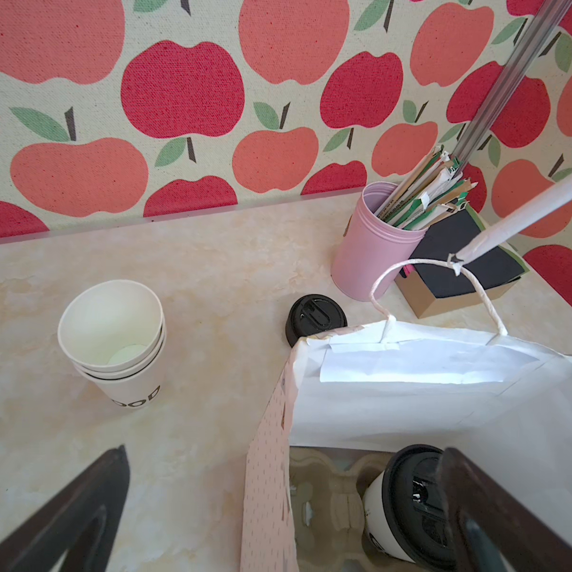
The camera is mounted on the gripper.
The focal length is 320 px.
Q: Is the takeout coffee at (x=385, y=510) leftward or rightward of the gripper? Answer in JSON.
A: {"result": "right"}
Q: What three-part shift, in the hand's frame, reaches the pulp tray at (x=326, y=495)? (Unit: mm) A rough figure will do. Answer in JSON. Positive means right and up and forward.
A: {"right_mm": 51, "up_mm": -263, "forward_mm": 151}
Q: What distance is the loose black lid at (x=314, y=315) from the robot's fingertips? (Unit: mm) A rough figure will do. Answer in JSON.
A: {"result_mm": 376}
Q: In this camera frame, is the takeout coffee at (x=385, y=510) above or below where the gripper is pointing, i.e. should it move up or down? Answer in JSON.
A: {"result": "down"}
